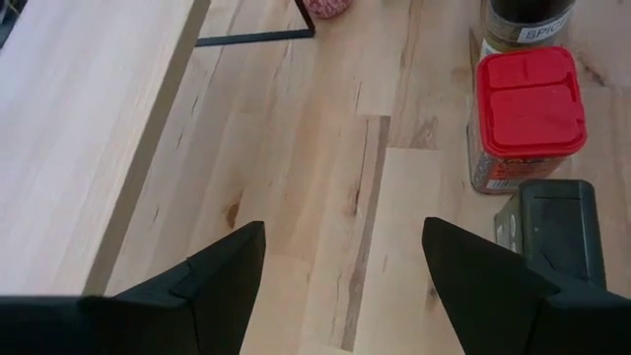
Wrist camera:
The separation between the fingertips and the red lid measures 14.0 cm.
